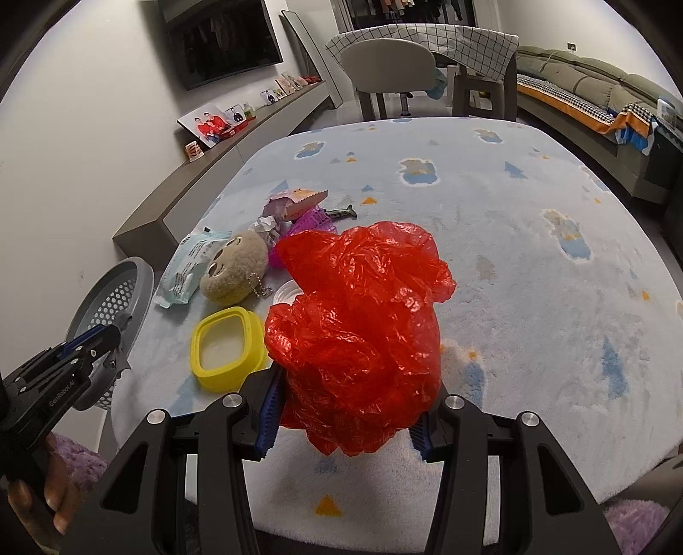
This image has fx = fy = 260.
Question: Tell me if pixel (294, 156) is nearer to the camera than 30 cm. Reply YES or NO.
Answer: NO

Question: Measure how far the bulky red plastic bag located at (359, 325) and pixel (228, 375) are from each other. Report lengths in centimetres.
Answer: 13.8 cm

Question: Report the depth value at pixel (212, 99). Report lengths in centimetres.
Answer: 108.1 cm

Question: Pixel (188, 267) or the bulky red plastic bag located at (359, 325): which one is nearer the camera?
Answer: The bulky red plastic bag located at (359, 325)

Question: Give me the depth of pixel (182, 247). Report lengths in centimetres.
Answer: 25.5 cm

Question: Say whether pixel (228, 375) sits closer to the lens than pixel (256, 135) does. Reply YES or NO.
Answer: YES

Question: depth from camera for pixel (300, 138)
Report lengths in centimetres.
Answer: 52.2 cm

